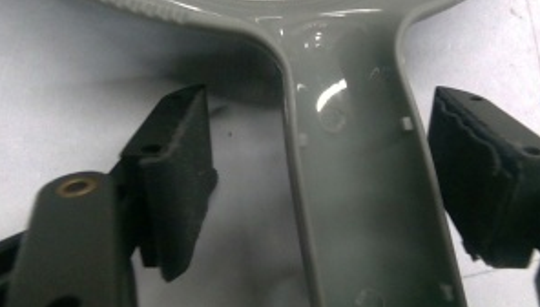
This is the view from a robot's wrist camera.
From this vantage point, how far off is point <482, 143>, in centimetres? around 7.0 centimetres
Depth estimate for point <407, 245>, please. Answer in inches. around 3.0 inches
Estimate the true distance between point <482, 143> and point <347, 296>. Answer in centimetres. around 3.9 centimetres
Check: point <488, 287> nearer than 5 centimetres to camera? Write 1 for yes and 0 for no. 0
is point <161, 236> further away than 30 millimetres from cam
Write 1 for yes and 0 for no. 1
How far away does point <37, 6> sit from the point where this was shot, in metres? around 0.100 metres
